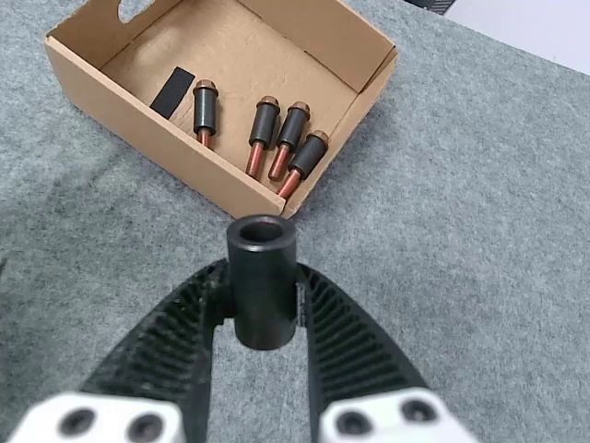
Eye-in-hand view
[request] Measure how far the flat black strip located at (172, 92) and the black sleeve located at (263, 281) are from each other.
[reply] 10.6 in
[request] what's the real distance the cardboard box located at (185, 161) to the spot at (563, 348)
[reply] The distance is about 14.9 in.
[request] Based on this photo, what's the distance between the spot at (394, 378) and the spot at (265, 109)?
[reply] Estimated: 11.2 in.
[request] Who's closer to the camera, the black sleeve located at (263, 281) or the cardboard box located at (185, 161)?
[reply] That's the black sleeve.
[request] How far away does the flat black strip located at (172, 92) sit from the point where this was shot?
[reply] Looks like 13.5 in.
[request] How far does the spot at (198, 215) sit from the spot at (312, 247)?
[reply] Straight line: 3.8 in.
